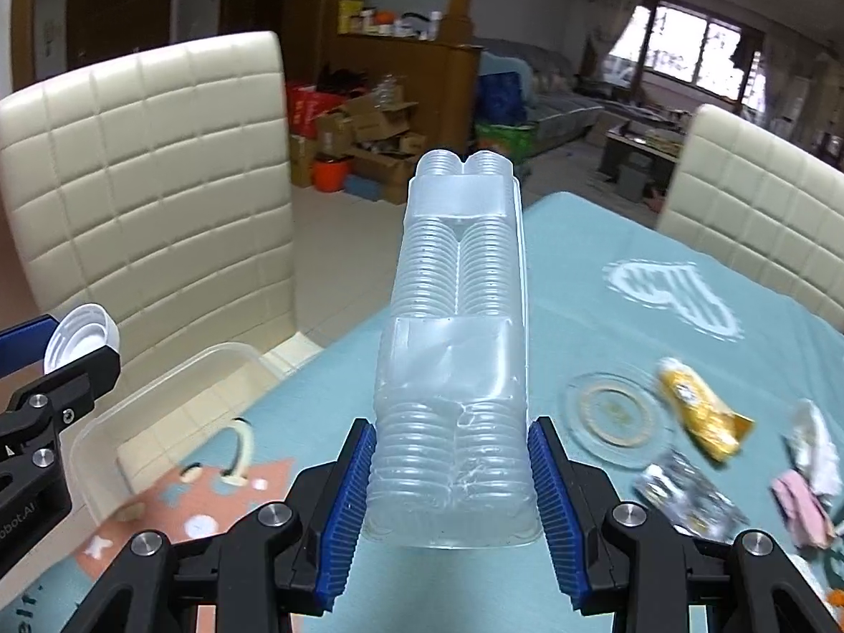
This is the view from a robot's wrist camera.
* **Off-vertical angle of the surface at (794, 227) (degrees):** 8
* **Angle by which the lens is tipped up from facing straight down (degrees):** 52
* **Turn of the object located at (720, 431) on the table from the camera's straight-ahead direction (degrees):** 29
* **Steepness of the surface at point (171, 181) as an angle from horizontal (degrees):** 83
